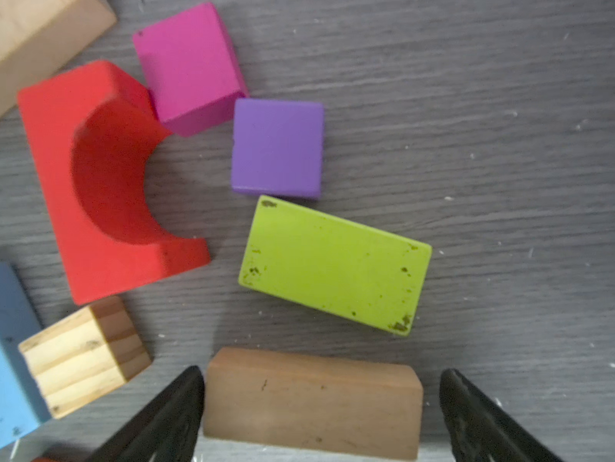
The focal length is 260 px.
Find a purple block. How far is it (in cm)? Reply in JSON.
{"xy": [277, 147], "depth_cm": 8.5}
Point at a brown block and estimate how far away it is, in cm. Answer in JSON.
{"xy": [312, 403], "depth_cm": 8.7}
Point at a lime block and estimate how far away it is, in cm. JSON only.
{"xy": [334, 264], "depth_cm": 8.6}
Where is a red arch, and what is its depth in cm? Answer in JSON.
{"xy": [101, 191], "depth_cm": 8.2}
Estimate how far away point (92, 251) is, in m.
0.074
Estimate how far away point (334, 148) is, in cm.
10.0
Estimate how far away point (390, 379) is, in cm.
8.9
